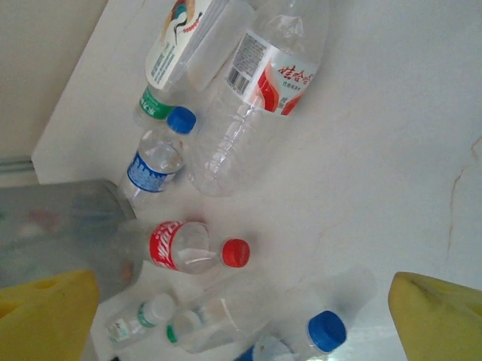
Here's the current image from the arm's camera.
(1) Relative position in the image: is the blue-capped bottle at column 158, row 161 right or left of the blue cap at column 327, row 331?
Solution: left
(2) Does a 60 cm forward stroke of the gripper leave the fingertips short of the blue-capped bottle?
Solution: no
(3) What vertical direction in the picture is the blue-capped bottle from the blue cap at column 327, row 331, up or down?
Solution: up
(4) Relative to the red label at column 163, row 236, how far left/right, up/down and forward/back is the blue cap at column 327, row 331, using the camera's directions? (in centimeters) A rough figure will do.
Solution: right: 17 cm, then down: 6 cm, then back: 11 cm
